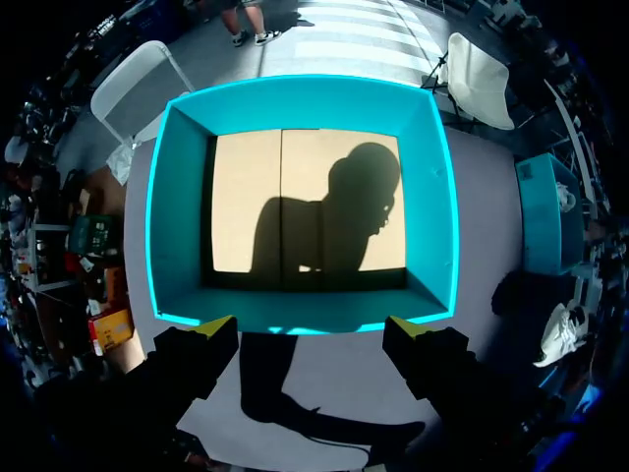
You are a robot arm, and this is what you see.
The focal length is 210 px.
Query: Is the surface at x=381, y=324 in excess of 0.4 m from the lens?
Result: Nope
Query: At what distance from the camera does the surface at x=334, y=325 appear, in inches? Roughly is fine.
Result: Somewhere near 8 in.
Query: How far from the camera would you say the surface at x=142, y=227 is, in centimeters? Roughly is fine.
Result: About 33 cm.
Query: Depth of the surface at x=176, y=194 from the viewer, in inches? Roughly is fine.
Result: Depth: 10 in.
